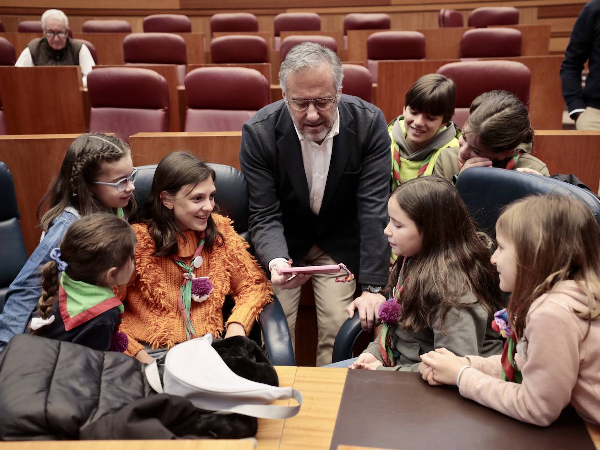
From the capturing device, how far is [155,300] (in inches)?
45.4

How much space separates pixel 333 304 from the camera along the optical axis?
1408 millimetres

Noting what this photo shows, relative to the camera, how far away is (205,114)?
2403mm

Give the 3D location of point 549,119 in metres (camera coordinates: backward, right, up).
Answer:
(-2.52, 1.17, 0.49)

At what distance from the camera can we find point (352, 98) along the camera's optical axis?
1.39 meters

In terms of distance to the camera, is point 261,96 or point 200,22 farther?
point 200,22

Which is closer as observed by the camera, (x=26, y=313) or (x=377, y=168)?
(x=26, y=313)

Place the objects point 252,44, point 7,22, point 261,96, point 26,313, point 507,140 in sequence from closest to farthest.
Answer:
point 26,313
point 507,140
point 261,96
point 252,44
point 7,22

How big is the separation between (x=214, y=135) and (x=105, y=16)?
15.7 ft

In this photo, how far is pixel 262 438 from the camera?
0.66m

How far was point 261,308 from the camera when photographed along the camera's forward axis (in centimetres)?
119

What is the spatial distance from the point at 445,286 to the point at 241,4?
526 cm

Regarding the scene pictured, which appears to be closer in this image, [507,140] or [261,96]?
[507,140]

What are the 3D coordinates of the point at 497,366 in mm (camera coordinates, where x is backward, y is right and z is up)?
(-798, 292, -210)

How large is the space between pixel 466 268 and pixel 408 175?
2.28 ft

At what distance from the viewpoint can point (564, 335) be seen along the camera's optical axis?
2.07ft

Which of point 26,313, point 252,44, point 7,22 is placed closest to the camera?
point 26,313

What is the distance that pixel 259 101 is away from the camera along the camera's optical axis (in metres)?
2.30

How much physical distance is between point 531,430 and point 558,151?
1.16 m

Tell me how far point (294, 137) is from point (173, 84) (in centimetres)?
166

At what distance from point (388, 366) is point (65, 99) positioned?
215cm

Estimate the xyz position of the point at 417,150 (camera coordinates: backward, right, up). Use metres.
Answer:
(-1.60, 0.35, 0.22)

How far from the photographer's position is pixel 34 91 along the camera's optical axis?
252 centimetres
